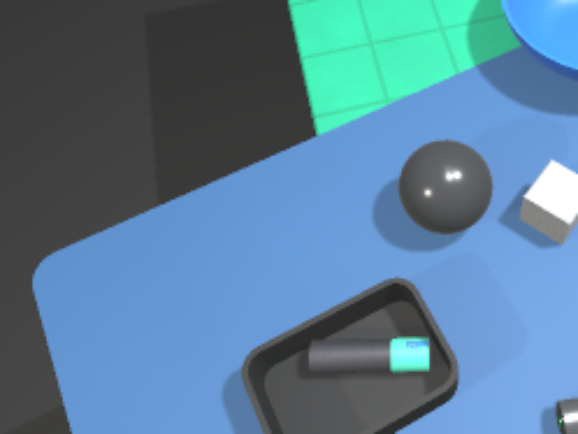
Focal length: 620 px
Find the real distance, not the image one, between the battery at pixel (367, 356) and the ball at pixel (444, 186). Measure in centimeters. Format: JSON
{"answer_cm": 10.1}
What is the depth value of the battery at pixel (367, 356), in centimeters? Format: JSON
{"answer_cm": 33.4}
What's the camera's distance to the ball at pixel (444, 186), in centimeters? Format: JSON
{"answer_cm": 33.2}
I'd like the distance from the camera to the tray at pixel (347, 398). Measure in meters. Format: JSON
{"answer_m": 0.345}
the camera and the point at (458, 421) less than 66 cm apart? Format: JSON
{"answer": true}
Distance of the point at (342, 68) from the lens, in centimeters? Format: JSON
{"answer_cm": 45.5}
